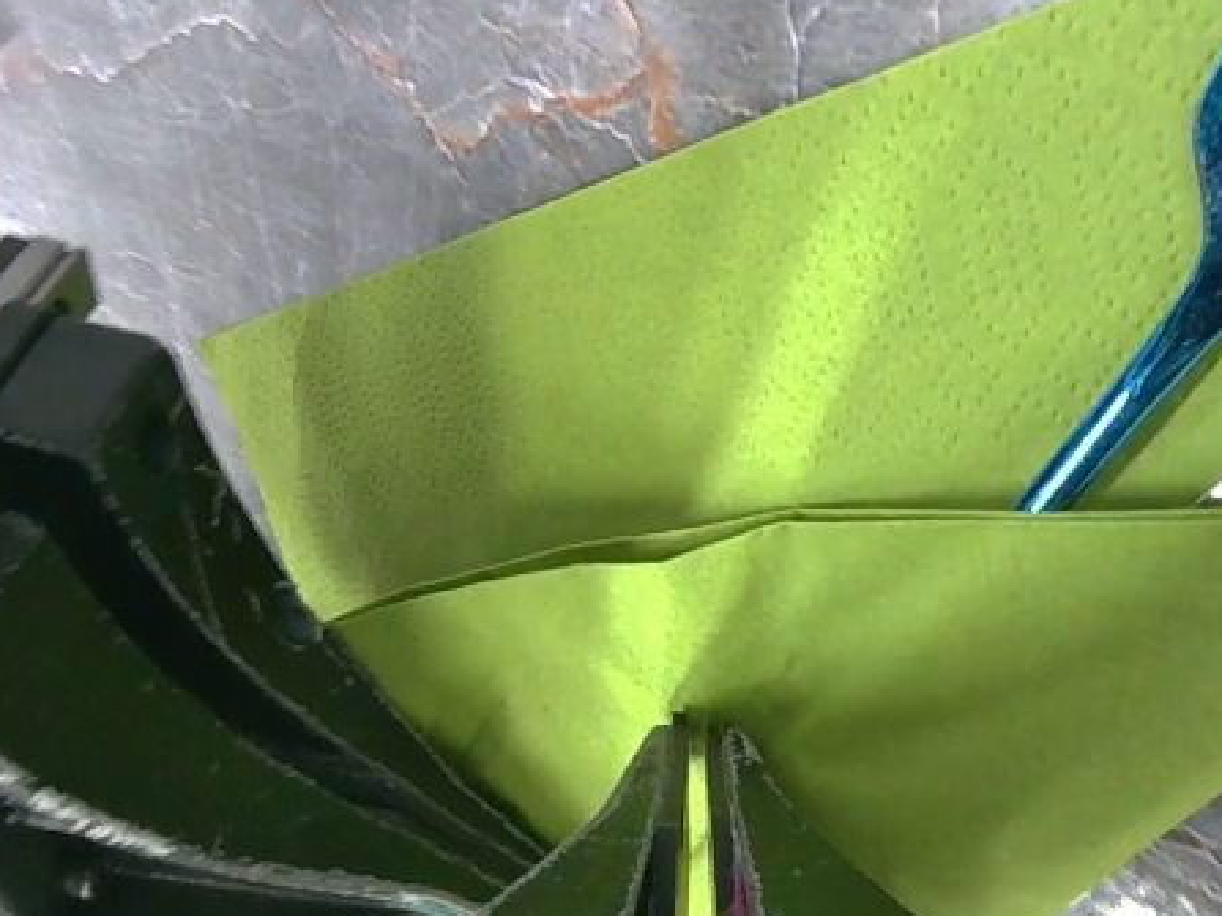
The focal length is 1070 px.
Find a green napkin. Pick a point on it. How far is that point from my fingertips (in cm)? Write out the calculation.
Where the fingertips would meet: pixel (700, 753), depth ≈ 14.9 cm
Green napkin: pixel (673, 444), depth ≈ 13.6 cm
Forward = object depth − fingertip depth = 13.6 − 14.9 = -1.3 cm
Right of the fingertips ≈ -0.3 cm
Down from the fingertips ≈ -4.1 cm
Distance = √(forward² + right² + down²) = √((-1.3)² + (-0.3)² + (-4.1)²) = 4.3 cm
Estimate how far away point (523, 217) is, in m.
0.137
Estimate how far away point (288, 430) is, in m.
0.192
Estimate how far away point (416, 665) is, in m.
0.170
